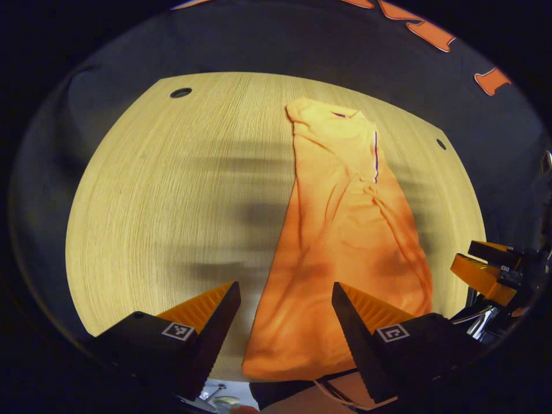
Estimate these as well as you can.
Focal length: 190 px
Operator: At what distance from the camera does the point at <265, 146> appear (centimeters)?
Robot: 31.4 cm
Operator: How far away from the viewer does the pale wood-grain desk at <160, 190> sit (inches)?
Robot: 9.9 in
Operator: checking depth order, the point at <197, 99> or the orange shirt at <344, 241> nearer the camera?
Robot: The orange shirt at <344, 241>
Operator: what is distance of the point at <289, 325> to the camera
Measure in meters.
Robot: 0.200 m
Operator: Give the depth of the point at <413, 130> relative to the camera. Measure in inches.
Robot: 17.5 in
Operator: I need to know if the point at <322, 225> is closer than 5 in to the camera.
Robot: No
